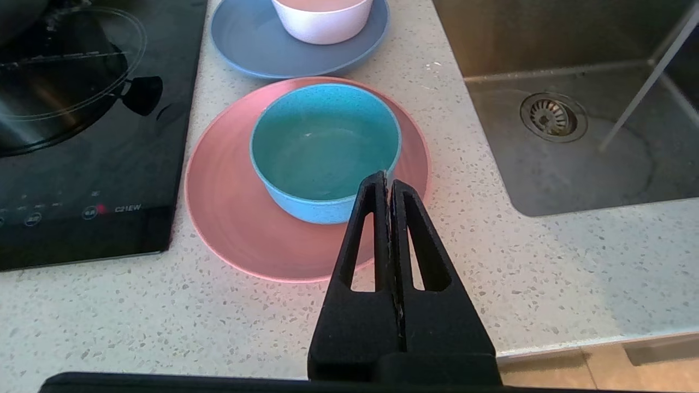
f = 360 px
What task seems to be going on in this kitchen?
arranging bowls and plates
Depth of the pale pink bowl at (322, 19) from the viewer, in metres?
about 0.35 metres
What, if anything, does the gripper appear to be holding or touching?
The gripper's closed tips are at the rim of the turquoise bowl, but it doesn't appear to be holding anything.
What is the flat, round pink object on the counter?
a plate
